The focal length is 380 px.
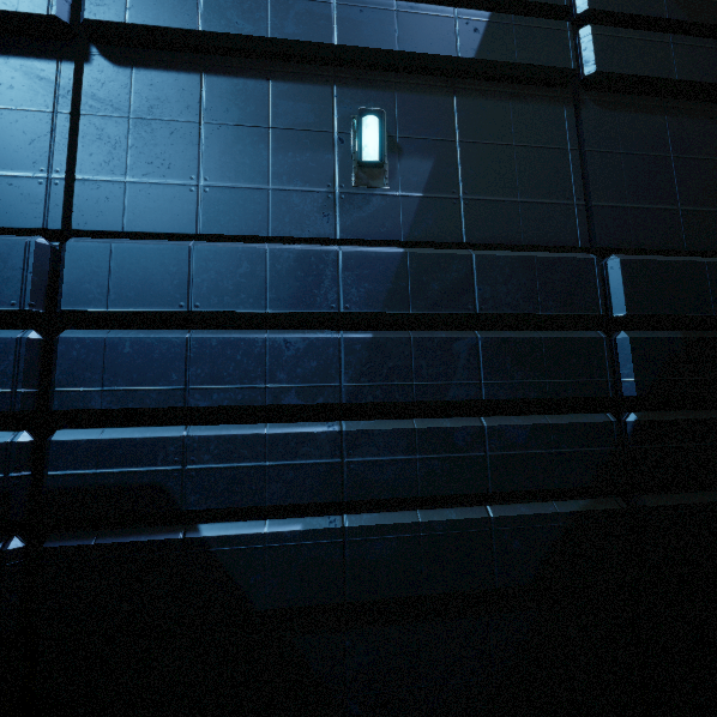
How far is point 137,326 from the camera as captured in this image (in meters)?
3.92

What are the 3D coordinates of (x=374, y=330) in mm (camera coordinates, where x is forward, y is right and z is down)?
(4254, 182, -311)

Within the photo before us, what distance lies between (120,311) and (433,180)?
373cm

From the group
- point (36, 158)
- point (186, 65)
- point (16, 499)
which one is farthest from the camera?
point (186, 65)

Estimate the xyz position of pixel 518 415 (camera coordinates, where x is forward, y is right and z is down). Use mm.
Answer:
(4348, 1815, 646)

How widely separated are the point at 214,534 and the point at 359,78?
5.33 m

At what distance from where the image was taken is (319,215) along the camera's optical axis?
14.3ft

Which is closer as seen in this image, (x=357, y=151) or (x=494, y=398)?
(x=494, y=398)

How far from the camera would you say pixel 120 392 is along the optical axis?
11.9 feet

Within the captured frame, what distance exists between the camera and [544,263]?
442 centimetres

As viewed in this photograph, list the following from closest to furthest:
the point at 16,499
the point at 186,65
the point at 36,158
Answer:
the point at 16,499 < the point at 36,158 < the point at 186,65

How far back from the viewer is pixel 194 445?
3640 millimetres

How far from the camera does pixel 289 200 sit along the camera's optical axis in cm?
433

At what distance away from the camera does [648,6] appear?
5.17m

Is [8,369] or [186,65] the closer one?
[8,369]

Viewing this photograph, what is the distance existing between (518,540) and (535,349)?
79.2 inches

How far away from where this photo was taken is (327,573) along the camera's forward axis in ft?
12.0

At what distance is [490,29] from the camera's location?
4.77m

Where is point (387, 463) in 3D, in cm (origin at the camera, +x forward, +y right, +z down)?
(386, 30, 106)

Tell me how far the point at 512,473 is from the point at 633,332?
227cm

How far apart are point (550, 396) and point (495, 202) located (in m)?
2.41

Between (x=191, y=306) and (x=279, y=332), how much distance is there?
0.90m
